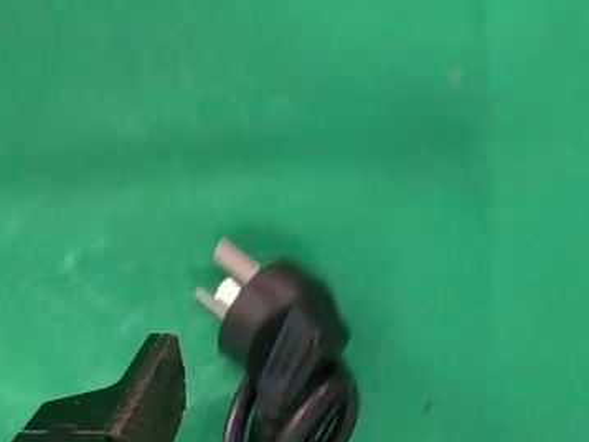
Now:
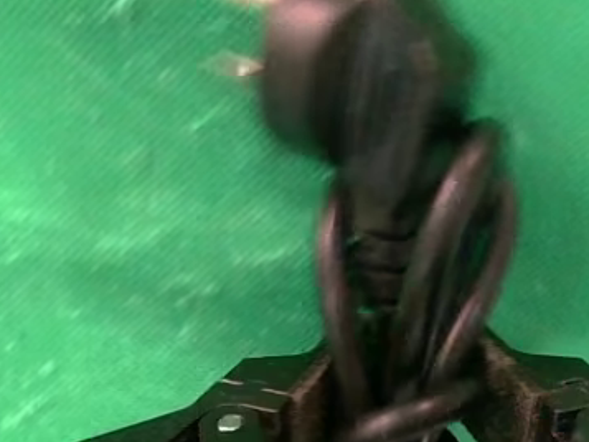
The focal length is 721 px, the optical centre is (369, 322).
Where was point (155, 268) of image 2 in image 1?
hidden
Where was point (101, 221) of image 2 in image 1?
hidden
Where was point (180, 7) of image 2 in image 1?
[104, 257]
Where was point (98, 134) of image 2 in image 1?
[61, 341]
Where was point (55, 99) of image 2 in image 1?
[31, 323]
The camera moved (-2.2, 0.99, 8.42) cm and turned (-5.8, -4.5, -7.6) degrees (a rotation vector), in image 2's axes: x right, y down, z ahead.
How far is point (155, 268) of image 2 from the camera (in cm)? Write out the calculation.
Match in image 1: hidden, so can't triangulate
Estimated depth ≈ 15.8 cm
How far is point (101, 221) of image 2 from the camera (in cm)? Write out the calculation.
Match in image 1: hidden, so can't triangulate
Estimated depth ≈ 15.4 cm
